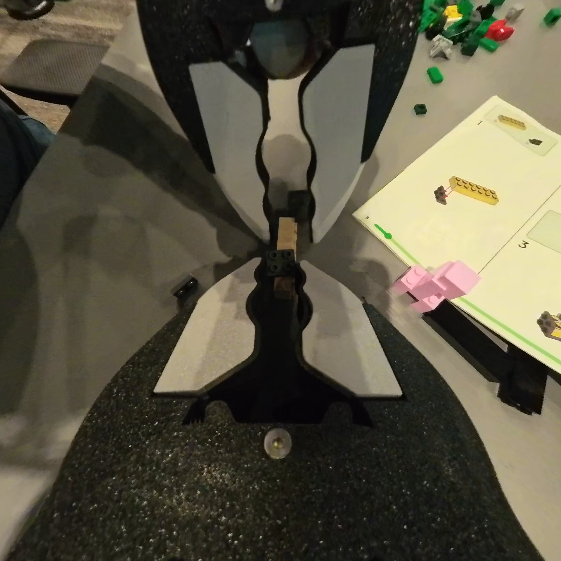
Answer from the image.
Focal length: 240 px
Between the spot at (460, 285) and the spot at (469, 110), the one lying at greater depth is the spot at (469, 110).
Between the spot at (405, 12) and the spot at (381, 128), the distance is 1.3 inches.
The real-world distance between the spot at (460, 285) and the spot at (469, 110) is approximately 7.2 inches.
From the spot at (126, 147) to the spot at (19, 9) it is 84.7 inches.
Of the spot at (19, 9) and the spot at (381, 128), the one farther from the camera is the spot at (19, 9).
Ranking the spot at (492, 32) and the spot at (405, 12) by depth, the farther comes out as the spot at (492, 32).
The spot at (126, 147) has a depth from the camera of 7.3 inches.
